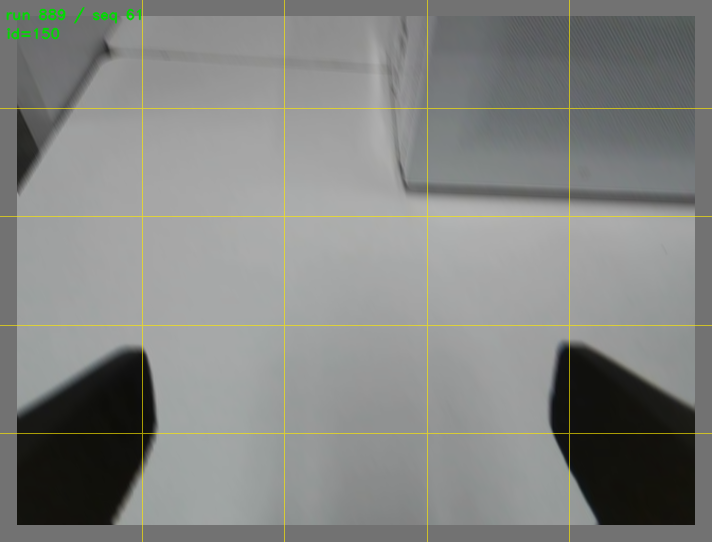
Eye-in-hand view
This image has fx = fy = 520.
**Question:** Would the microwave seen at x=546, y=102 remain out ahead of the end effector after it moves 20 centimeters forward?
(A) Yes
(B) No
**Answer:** A

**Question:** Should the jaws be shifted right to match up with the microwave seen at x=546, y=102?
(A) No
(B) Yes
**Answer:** B

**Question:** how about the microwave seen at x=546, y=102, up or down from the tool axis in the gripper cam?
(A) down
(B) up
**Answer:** B

